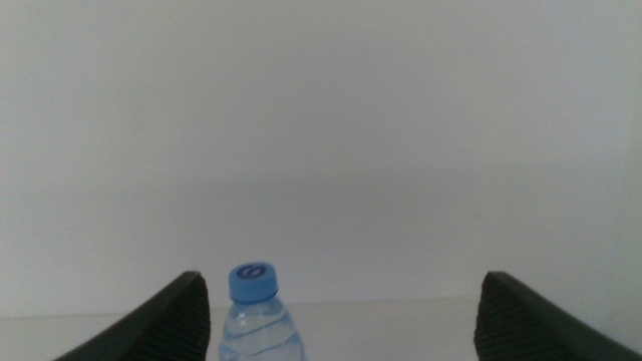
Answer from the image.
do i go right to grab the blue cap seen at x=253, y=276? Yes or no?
no
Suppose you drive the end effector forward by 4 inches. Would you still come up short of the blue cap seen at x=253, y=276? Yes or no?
yes
